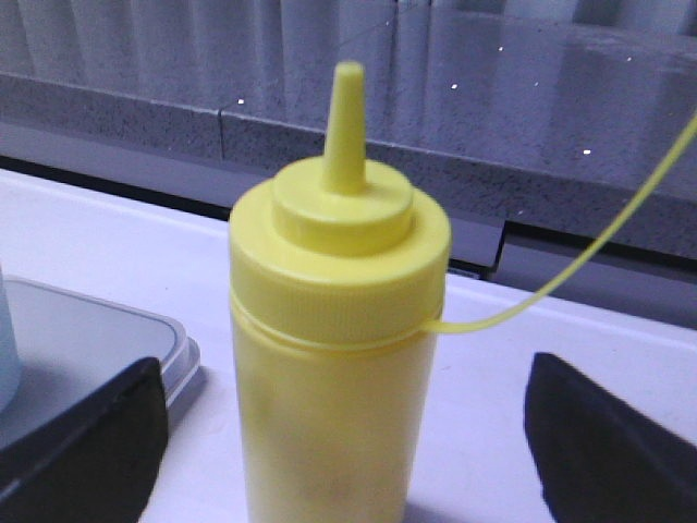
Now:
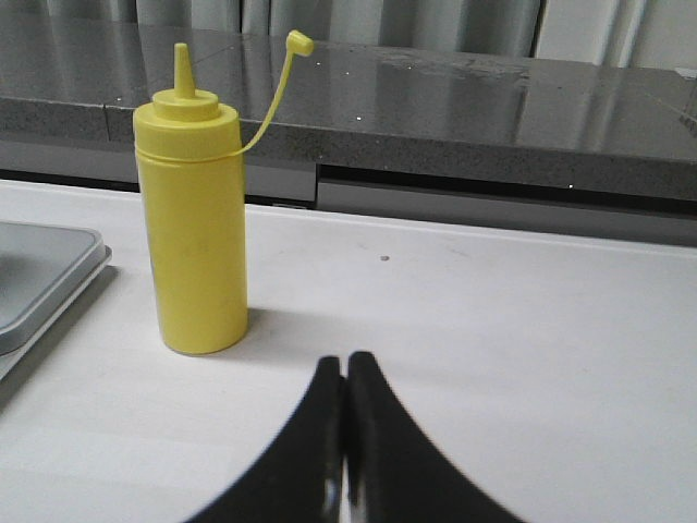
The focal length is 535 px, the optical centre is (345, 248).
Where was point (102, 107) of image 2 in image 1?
[217, 114]
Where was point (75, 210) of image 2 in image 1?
[171, 250]
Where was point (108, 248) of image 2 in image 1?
[194, 348]
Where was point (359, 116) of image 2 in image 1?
[587, 147]
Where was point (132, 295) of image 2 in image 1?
[219, 436]
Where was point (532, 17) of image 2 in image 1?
out of view
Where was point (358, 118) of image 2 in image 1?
[586, 151]
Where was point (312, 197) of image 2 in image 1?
[490, 262]
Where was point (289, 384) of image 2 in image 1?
out of view
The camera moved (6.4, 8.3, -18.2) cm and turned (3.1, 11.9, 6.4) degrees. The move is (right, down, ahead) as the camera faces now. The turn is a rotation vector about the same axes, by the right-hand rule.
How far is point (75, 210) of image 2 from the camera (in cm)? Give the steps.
In image 1: (171, 250)
Lens distortion: small
Without the rotation = (171, 250) rotated by (-3.1, -11.9, -6.4) degrees = (40, 309)
Parallax in y = 309 − 210 = 99 px
Pixels from centre = 309 − 248 = 61 px
Depth = (focal length × move down − pixels from centre × move ahead) ÷ parallax = (535 × 8.3 − 61 × (-18.2)) ÷ 99 = (4440.5 − (-1110.2)) ÷ 99 = 5550.7 ÷ 99 = 56.1 cm
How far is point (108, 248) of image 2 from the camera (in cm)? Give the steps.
In image 1: (194, 348)
Lens distortion: small
Without the rotation = (194, 348) rotated by (-3.1, -11.9, -6.4) degrees = (77, 413)
Parallax in y = 413 − 248 = 165 px
Pixels from centre = 413 − 248 = 165 px
Depth = (focal length × move down − pixels from centre × move ahead) ÷ parallax = (535 × 8.3 − 165 × (-18.2)) ÷ 165 = (4440.5 − (-3003)) ÷ 165 = 7443.5 ÷ 165 = 45.1 cm
